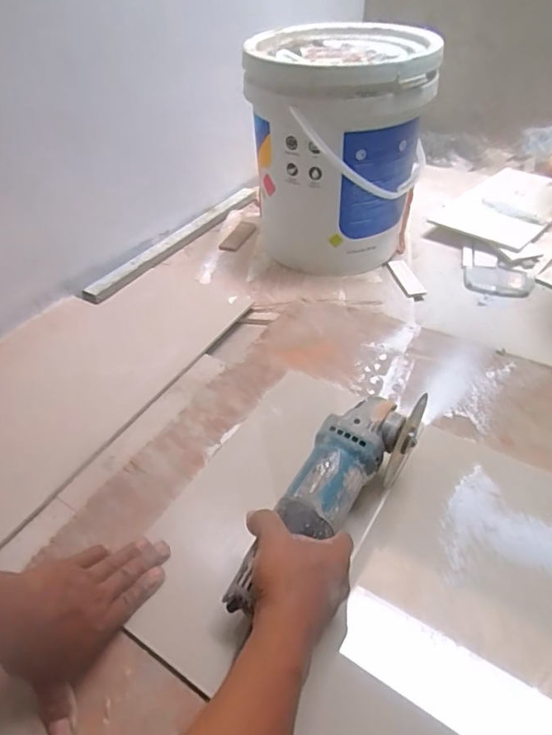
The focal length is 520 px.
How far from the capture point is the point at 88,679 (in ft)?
1.490

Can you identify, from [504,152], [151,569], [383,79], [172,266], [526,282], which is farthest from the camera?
[504,152]

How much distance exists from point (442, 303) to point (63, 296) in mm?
648

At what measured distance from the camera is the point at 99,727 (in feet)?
1.414

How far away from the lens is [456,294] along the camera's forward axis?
879mm

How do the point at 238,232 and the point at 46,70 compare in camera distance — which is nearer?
the point at 46,70

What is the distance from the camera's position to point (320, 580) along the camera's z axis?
40.2cm

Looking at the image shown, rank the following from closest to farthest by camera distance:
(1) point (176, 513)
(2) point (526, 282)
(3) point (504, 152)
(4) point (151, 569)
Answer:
(4) point (151, 569) → (1) point (176, 513) → (2) point (526, 282) → (3) point (504, 152)

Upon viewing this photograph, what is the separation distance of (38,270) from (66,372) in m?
0.202

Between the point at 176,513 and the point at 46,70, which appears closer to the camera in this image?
the point at 176,513

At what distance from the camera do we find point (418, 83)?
700 millimetres

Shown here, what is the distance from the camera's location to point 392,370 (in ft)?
2.263

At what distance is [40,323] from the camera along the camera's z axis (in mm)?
839

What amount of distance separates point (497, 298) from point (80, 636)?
76.3 centimetres

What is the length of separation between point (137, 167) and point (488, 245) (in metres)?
0.660

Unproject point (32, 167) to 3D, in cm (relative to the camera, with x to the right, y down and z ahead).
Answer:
(-35.9, -29.4, 74.5)

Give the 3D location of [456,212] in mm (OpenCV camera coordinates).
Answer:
(354, -305, 1019)

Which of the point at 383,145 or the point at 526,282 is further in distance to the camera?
the point at 526,282

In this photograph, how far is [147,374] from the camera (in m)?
0.739

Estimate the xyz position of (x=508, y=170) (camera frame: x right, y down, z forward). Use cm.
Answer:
(53.4, -45.4, 119.3)

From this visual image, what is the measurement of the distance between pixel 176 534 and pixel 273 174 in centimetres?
57.4

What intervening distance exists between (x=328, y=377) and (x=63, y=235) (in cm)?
51.1

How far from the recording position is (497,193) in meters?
1.068
